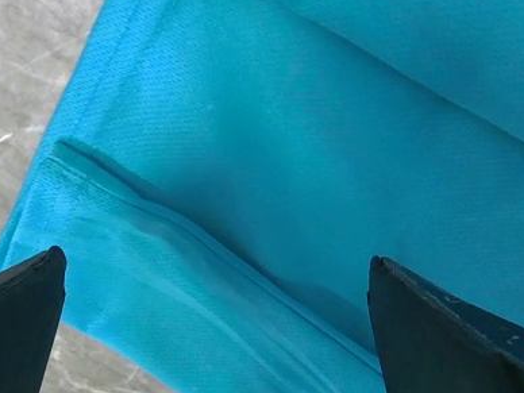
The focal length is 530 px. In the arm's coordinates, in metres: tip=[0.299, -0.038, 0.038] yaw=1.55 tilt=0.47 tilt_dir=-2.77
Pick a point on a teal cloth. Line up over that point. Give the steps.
Teal cloth: at (335, 72)
Spot straight below the gripper: (234, 222)
Error right in the image ≈ 0.029 m
Error up in the image ≈ 0.050 m
Image right, in the arm's axes = (cos(yaw), sin(yaw)) = (cos(1.55), sin(1.55)) = (0.021, 1.000)
Image up, in the arm's axes = (-sin(yaw), cos(yaw)) = (-1.000, 0.021)
Move = error right × image right + error up × image up = 0.029 × (0.021, 1.000) + 0.050 × (-1.000, 0.021) = (-0.049, 0.030) m
Goal = tip + move = (0.299, -0.038) + (-0.049, 0.030) = (0.250, -0.008) m
Distance to move = √((-0.049)² + 0.030²) = 0.057 m
Lined up to begin with (within 0.02 m)? 0.057 ≥ 0.02, so no
